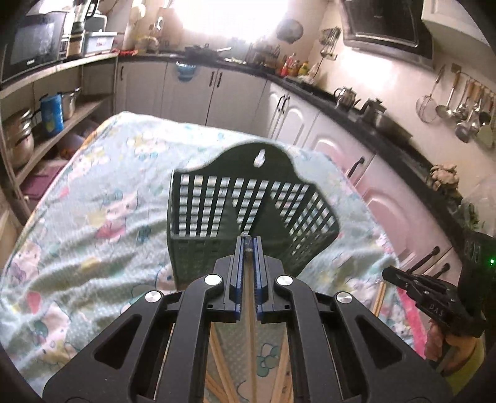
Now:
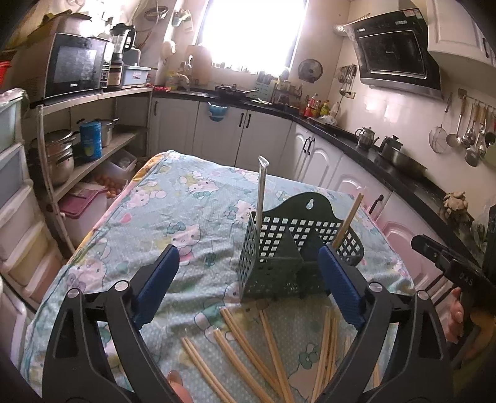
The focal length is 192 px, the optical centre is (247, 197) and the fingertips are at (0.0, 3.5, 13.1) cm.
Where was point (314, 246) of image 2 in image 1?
[270, 218]
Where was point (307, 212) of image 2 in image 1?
[258, 170]
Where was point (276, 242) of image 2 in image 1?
[218, 212]
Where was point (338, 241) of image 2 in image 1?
[304, 211]
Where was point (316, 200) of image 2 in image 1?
[269, 154]
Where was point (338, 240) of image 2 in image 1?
[304, 209]
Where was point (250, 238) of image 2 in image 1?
[171, 207]
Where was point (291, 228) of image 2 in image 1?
[236, 192]
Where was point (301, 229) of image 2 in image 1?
[251, 193]
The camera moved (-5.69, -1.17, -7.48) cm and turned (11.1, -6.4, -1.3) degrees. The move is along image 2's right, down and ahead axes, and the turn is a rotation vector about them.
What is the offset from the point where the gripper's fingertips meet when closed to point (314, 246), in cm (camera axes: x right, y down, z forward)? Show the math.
In image 1: (270, 218)
Lens distortion: too large to triangulate
Estimated depth ≈ 28.0 cm
Right of the camera ≈ 10.5 cm
Down from the camera ≈ 7.7 cm
From the fingertips = (right, down, depth) − fingertips = (10.5, 7.7, 28.0) − (0.0, 3.5, 13.1) = (10.5, 4.2, 14.9) cm
Between the fingers? no
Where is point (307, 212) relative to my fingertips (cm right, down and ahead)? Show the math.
In image 1: (258, 170)
Lens distortion: too large to triangulate
Estimated depth ≈ 27.7 cm
Right of the camera ≈ 9.0 cm
Down from the camera ≈ 2.1 cm
From the fingertips = (right, down, depth) − fingertips = (9.0, 2.1, 27.7) − (0.0, 3.5, 13.1) = (9.0, -1.4, 14.6) cm
Between the fingers? no
